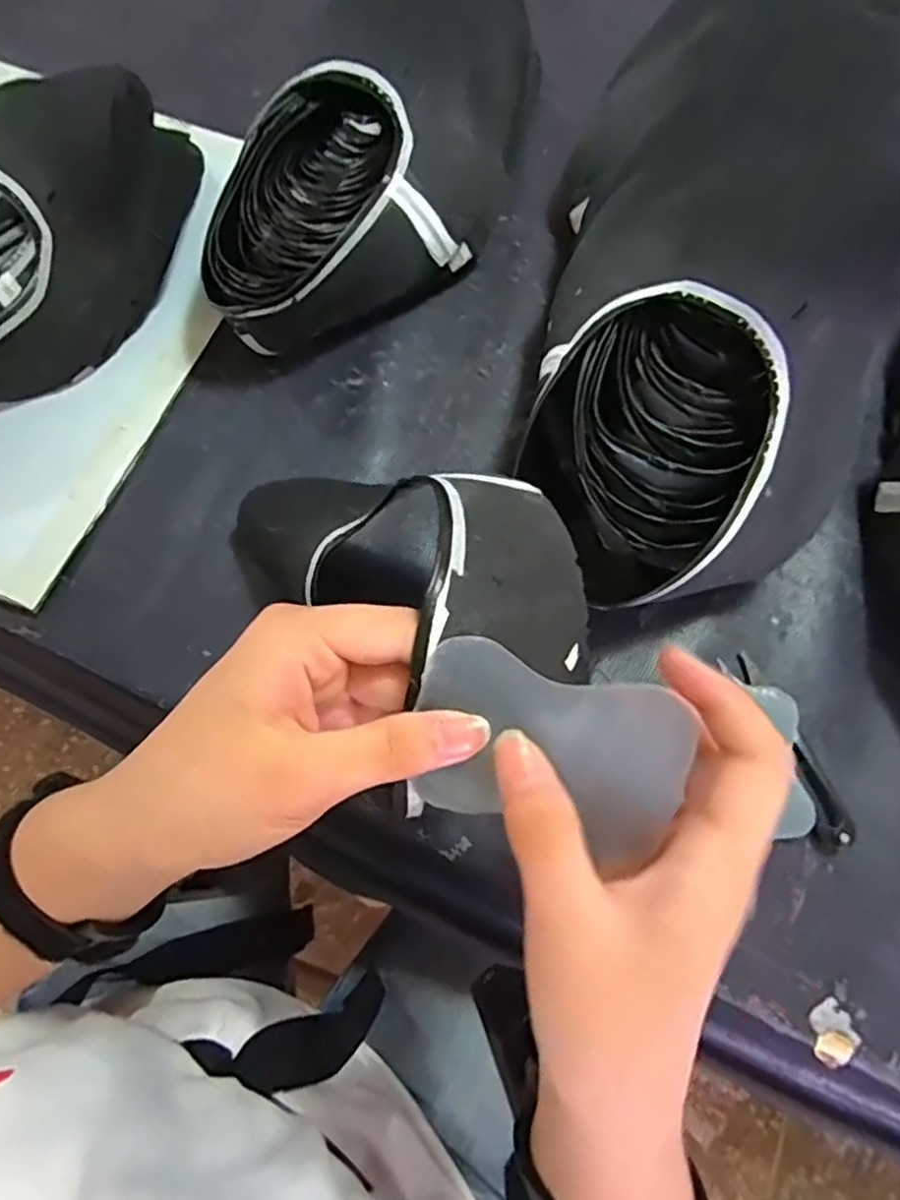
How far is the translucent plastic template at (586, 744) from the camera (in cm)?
19.7
